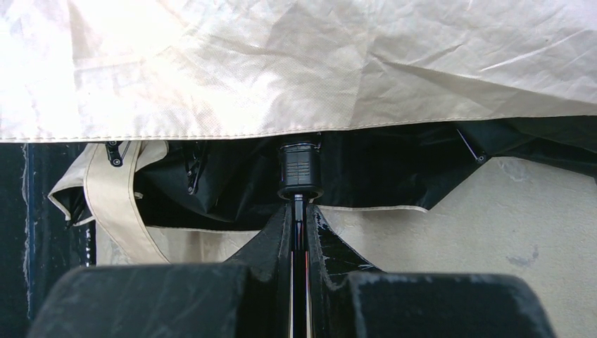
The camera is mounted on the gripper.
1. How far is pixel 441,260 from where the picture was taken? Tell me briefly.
In camera coordinates, pixel 441,260 has a depth of 20.6 cm.
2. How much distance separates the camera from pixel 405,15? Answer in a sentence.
From the look of it, pixel 405,15 is 10.6 cm from the camera.
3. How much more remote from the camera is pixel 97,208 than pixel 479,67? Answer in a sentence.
With pixel 479,67 set to zero depth, pixel 97,208 sits at 5.4 cm.
